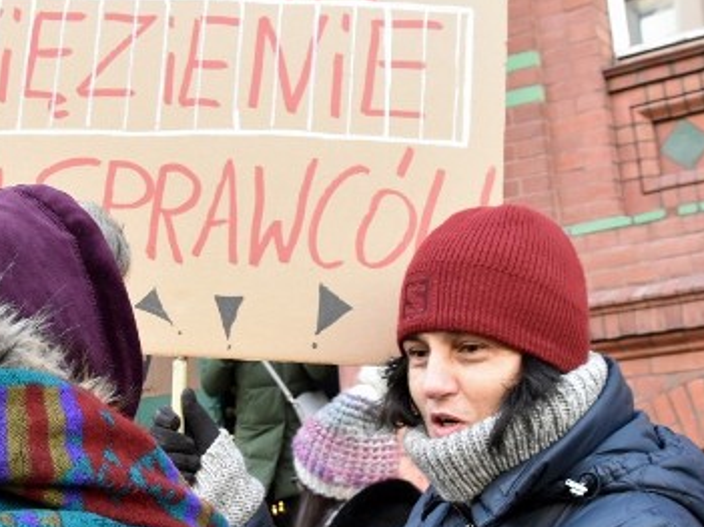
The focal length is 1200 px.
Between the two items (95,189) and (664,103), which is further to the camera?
(664,103)

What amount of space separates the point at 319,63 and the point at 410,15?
0.21 meters

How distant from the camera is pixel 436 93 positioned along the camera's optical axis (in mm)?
2421

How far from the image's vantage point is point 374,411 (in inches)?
91.4

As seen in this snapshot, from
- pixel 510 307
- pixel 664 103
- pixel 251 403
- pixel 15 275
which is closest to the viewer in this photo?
pixel 15 275

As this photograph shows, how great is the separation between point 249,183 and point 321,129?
7.3 inches

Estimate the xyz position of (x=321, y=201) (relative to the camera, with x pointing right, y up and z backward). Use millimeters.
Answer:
(-60, 120, -2341)

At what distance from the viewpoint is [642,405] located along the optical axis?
450 cm

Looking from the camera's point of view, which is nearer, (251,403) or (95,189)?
(95,189)

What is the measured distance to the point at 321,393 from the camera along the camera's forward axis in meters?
3.74

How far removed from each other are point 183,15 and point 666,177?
2.78 metres

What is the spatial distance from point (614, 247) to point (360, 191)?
2663mm

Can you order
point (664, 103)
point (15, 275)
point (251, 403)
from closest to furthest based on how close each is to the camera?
point (15, 275), point (251, 403), point (664, 103)

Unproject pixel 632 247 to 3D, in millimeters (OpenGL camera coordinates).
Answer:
(1084, 60, -4774)

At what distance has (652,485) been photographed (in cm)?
155

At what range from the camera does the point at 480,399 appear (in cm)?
174

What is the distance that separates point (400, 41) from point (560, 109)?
269 centimetres

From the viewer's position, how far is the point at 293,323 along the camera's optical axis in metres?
2.27

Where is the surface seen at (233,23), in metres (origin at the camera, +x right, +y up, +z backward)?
(-0.25, 0.50, -2.52)

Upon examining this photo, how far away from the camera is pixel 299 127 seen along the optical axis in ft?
7.90

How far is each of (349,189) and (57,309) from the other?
1.34 meters

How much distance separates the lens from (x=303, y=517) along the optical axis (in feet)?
8.50

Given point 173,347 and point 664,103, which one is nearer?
point 173,347
